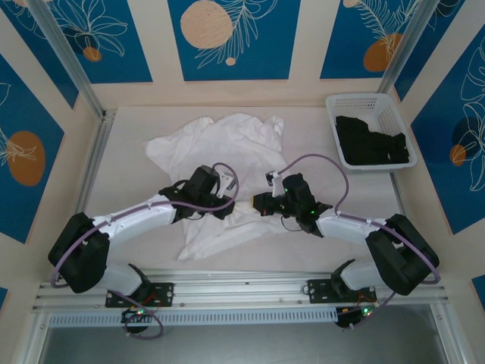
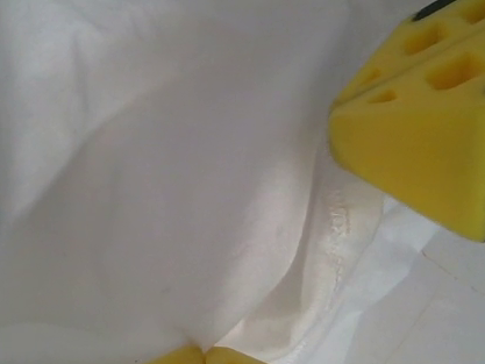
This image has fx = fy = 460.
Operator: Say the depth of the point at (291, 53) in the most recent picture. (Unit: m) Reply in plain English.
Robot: Roughly 0.213 m from the viewpoint.
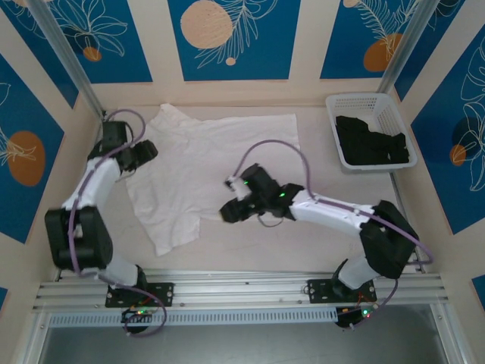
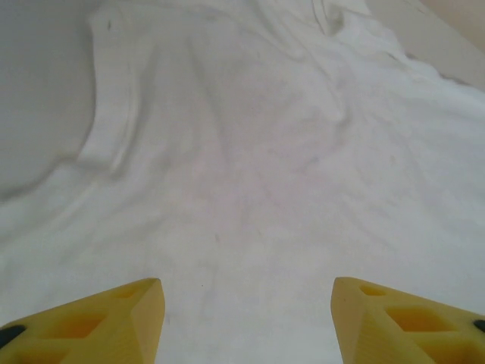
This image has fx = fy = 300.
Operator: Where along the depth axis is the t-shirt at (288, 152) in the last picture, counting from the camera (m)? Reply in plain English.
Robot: The t-shirt at (288, 152) in the last picture sits about 0.261 m away.
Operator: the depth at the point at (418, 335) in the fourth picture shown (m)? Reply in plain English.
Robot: Looks like 0.059 m.
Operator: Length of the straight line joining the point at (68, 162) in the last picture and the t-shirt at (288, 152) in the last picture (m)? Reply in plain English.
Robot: 0.169 m
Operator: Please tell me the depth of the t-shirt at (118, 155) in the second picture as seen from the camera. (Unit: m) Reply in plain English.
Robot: About 0.180 m.
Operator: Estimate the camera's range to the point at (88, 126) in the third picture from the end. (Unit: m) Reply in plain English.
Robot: Approximately 0.178 m.
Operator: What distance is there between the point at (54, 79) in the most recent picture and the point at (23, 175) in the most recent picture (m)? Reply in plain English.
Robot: They're about 0.068 m apart.
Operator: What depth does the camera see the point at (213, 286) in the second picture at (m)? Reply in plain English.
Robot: It's roughly 0.165 m from the lens.
